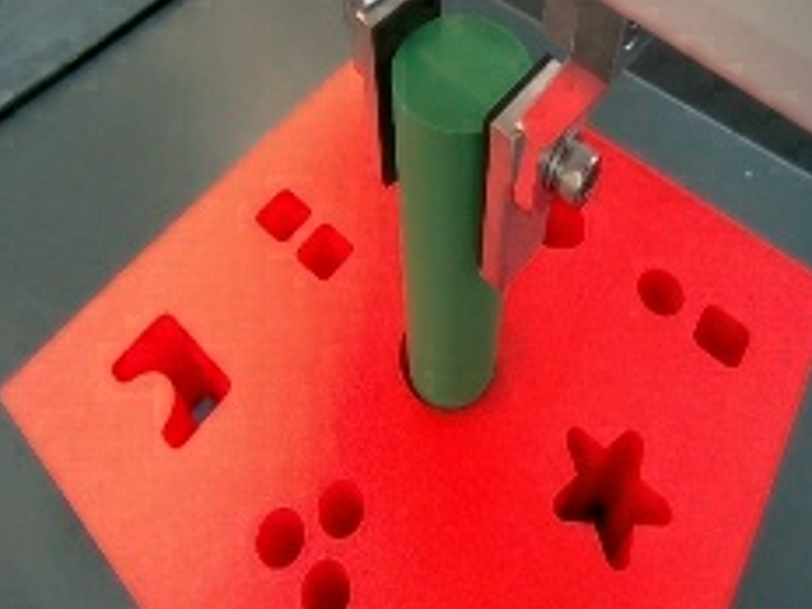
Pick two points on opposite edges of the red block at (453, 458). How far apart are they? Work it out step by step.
Actual size ≈ 24.3 cm
Edges: (69, 328), (745, 557)
Apparent size = √((745 − 69)² + (557 − 328)²) = 714 px
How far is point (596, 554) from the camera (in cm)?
16.8
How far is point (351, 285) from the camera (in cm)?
21.4
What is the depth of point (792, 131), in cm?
30.6
